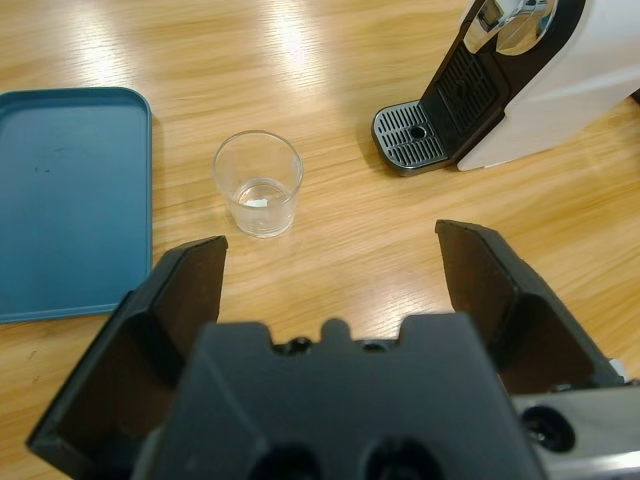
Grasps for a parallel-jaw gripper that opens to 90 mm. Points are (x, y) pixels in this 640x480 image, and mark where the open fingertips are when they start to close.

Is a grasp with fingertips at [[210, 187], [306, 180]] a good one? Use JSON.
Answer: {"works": true}

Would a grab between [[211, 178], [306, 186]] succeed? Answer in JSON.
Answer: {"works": true}

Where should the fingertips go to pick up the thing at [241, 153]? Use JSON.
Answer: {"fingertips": [[207, 181], [308, 179]]}

